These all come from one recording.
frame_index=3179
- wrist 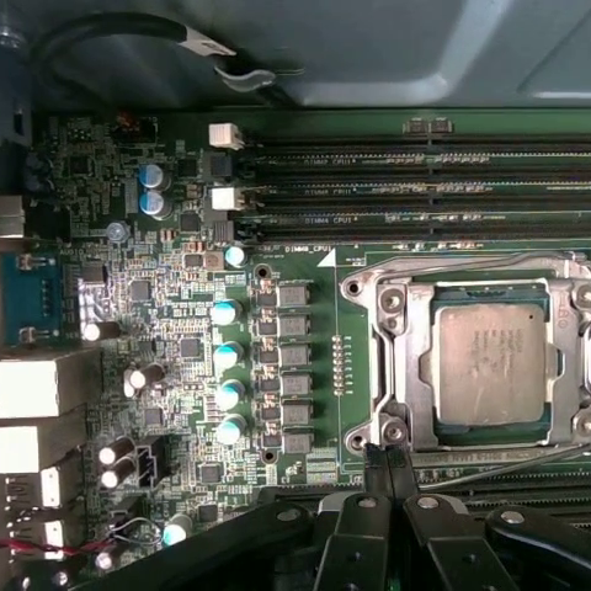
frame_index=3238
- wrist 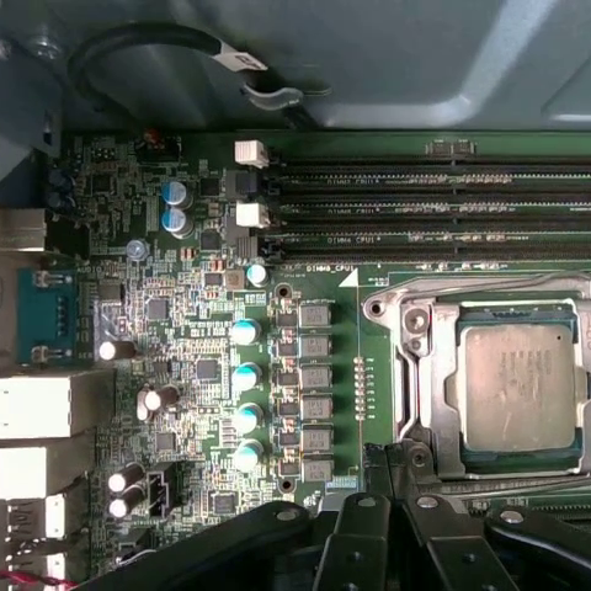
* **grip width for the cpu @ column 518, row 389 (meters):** 0.040
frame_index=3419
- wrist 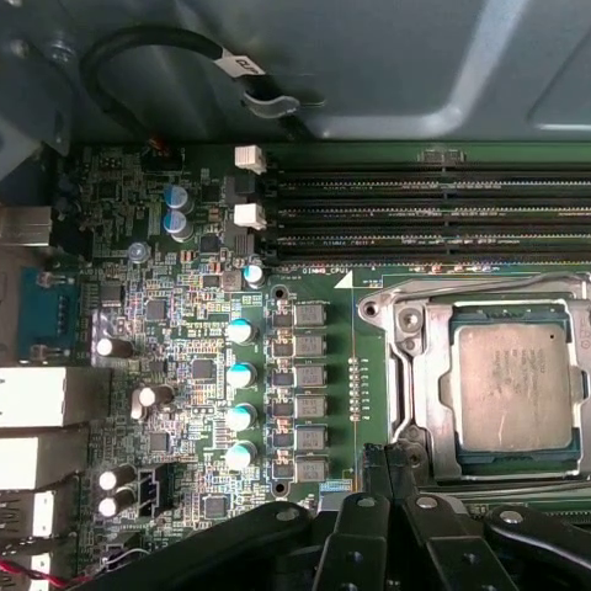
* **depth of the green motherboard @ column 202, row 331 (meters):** 0.173
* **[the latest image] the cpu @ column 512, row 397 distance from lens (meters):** 0.165
